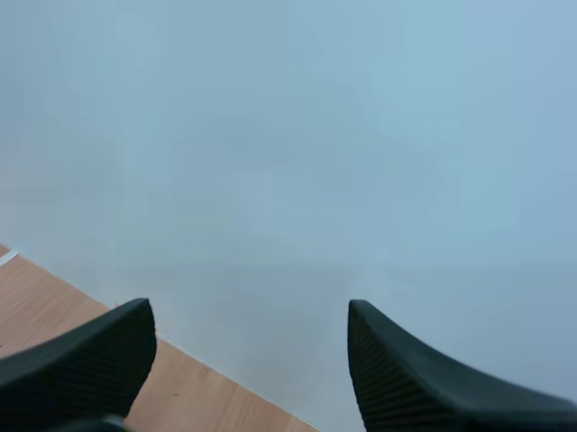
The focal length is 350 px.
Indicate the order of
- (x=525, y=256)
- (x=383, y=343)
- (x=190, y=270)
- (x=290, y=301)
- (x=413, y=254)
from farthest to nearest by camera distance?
(x=190, y=270) → (x=290, y=301) → (x=413, y=254) → (x=525, y=256) → (x=383, y=343)

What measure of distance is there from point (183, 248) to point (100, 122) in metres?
0.139

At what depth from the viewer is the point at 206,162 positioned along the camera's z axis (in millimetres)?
277

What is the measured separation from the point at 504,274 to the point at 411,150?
0.108m

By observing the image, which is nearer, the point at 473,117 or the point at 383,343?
the point at 383,343

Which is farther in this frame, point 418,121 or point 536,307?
point 536,307

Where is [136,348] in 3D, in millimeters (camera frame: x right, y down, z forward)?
(-46, 38, 103)

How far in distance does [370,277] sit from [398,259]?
0.031 meters

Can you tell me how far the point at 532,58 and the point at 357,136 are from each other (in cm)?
9.3

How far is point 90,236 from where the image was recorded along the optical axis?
41.8 cm

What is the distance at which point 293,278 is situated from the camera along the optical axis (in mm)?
318

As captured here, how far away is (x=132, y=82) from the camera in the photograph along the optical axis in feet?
0.850

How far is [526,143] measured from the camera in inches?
7.14

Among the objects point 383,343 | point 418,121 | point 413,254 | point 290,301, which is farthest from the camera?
point 290,301

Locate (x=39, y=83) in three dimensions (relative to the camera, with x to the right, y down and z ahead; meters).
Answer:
(-0.218, -0.118, 0.299)

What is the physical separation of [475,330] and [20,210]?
21.16 inches

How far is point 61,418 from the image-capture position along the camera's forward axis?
7.2 centimetres

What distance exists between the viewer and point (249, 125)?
24.1 centimetres

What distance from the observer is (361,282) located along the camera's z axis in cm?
28.7

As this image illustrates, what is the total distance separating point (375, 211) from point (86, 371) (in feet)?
0.650

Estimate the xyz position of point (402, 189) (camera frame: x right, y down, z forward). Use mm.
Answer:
(72, -19, 225)

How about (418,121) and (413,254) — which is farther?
(413,254)

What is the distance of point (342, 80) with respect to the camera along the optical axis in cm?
19.9
